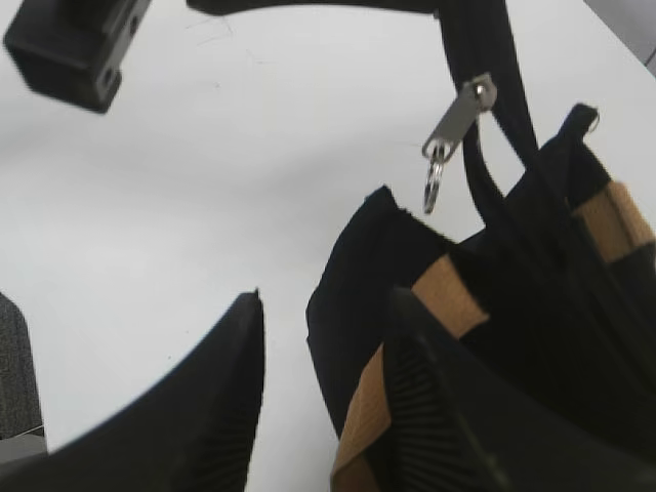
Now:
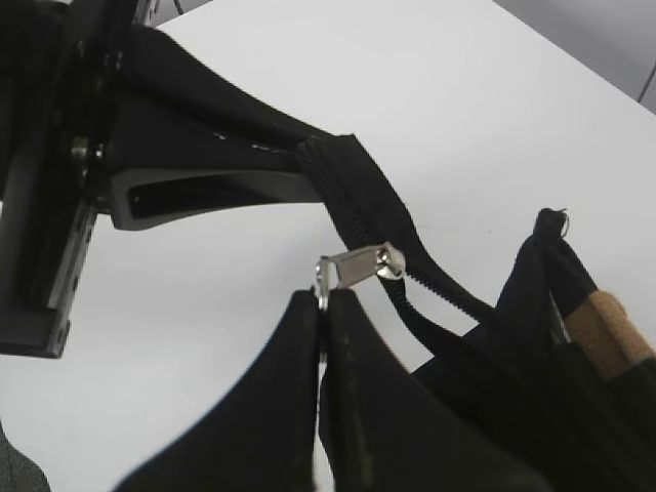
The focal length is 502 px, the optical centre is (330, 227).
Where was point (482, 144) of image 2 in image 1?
hidden
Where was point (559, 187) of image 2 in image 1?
hidden
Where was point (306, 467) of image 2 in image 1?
on the gripper
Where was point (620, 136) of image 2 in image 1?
[623, 94]
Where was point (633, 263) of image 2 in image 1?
hidden
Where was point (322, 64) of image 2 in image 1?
out of view
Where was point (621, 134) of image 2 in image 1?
[624, 92]
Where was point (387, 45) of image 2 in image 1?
out of view
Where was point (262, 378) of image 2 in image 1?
on the gripper
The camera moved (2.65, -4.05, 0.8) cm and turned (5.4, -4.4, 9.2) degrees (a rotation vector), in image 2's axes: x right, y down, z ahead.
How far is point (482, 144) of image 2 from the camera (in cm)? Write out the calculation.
Match in image 1: hidden, so can't triangulate
Depth by eye ≈ 44.0 cm
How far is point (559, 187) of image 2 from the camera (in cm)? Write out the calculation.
Match in image 1: hidden, so can't triangulate
Depth by eye ≈ 40.4 cm
